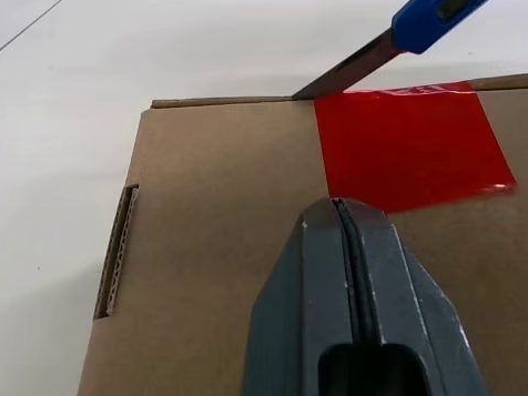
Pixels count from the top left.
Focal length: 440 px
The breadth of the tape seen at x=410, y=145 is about 48 millimeters.
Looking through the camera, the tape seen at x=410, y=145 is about 120 millimeters away.
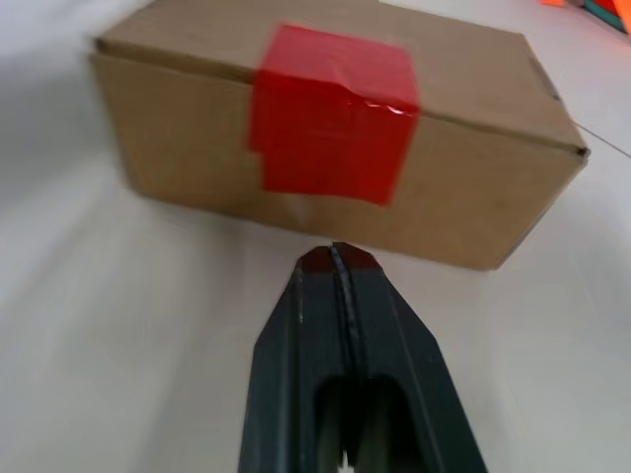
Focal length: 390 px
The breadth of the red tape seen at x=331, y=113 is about 47 millimeters.
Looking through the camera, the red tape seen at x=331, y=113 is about 108 millimeters away.
